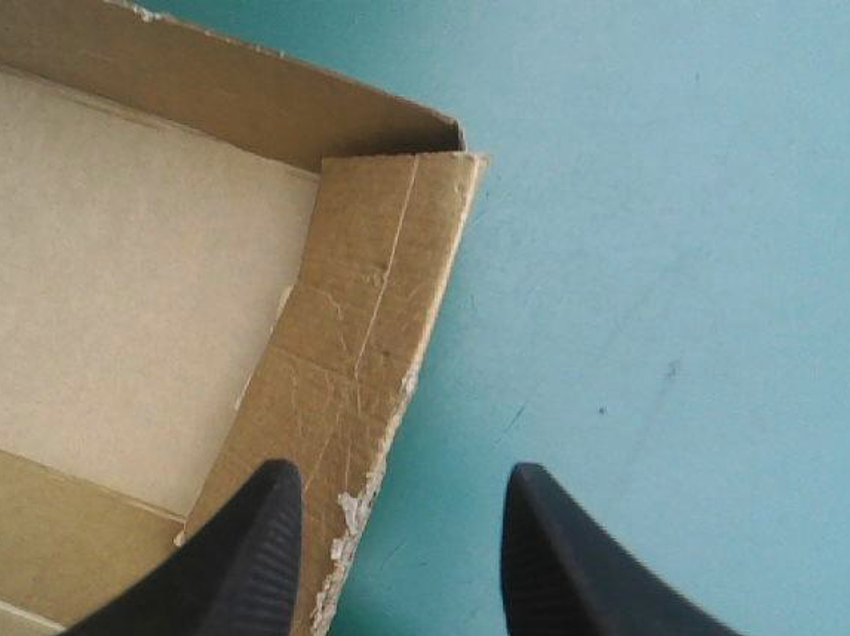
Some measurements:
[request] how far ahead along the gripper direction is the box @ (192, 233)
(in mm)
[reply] 234 mm
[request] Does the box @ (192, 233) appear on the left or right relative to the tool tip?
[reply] left
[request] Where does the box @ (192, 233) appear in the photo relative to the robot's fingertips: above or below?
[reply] above
